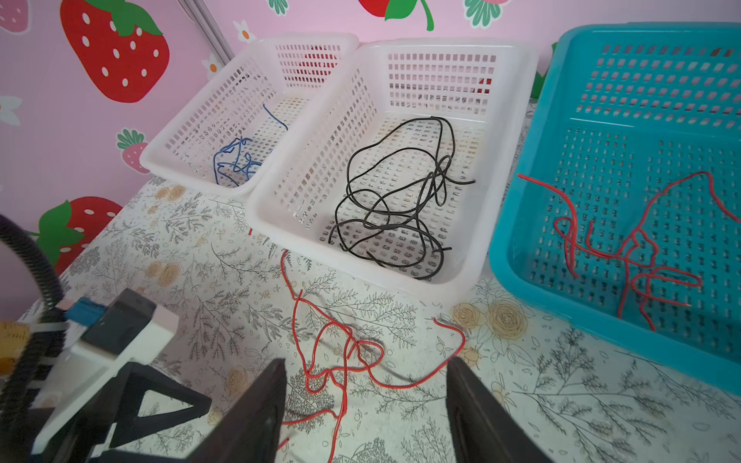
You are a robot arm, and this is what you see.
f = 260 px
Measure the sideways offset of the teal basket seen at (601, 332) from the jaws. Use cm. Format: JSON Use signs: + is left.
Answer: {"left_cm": -15.3}
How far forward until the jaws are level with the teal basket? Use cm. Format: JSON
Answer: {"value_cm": 6.2}
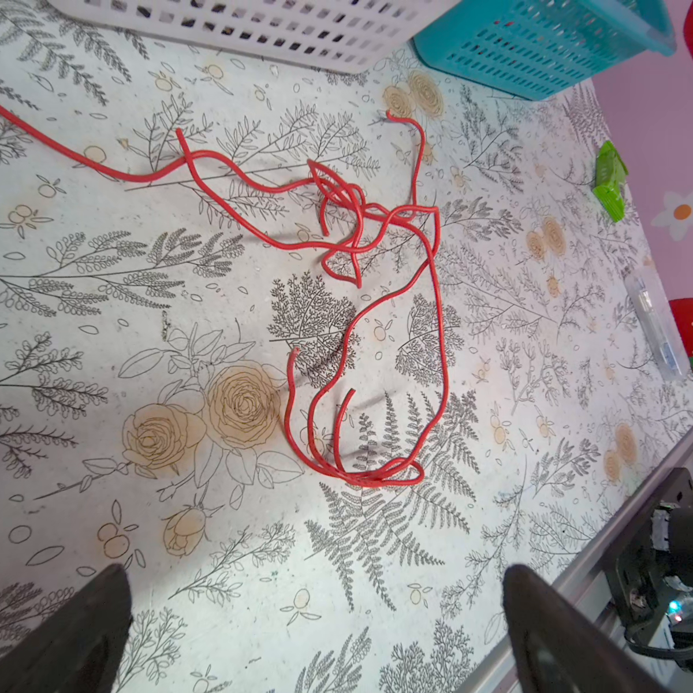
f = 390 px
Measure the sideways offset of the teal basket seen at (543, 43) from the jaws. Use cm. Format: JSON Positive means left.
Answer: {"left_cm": -17.2}
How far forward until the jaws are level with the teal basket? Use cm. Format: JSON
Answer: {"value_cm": 31.0}
